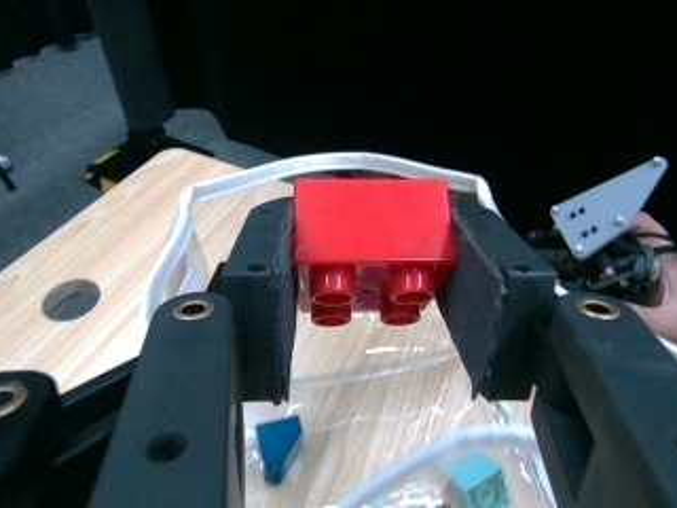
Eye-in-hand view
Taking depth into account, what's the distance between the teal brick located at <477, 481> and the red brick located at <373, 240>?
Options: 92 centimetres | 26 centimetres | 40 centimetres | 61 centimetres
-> 26 centimetres
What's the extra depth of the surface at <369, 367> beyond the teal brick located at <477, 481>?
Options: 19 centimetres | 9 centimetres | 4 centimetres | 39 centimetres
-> 9 centimetres
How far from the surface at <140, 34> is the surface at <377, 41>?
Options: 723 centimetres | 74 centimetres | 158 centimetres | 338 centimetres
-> 74 centimetres
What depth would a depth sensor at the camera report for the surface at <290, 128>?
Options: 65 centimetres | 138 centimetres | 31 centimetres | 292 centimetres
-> 138 centimetres
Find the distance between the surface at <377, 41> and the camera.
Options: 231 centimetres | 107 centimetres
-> 107 centimetres
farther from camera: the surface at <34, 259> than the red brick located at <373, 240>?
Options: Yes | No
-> Yes
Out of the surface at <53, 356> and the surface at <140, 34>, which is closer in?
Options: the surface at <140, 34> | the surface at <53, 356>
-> the surface at <53, 356>
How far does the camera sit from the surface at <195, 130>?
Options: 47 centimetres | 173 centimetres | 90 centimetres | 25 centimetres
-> 173 centimetres
